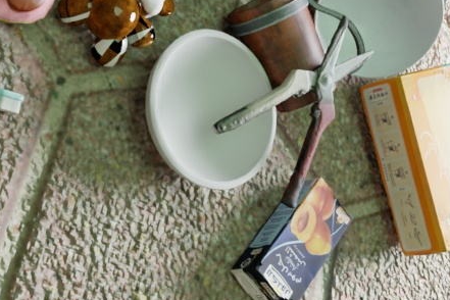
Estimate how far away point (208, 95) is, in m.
0.859
